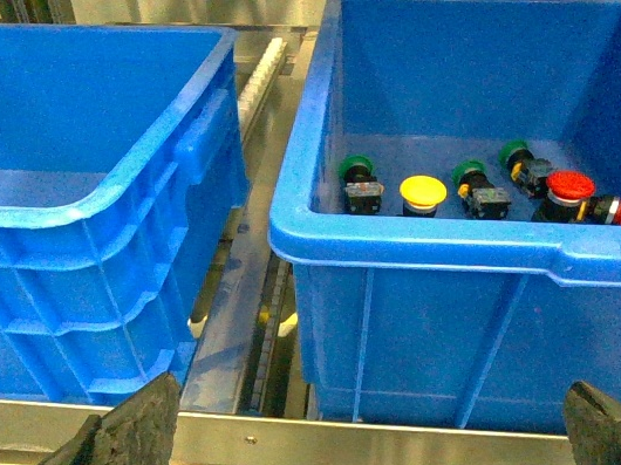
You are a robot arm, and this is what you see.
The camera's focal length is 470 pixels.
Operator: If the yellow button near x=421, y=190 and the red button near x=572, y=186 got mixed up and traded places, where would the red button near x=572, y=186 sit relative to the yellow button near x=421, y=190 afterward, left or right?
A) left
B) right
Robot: A
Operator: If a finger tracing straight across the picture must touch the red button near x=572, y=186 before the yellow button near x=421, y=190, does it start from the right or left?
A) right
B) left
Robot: A
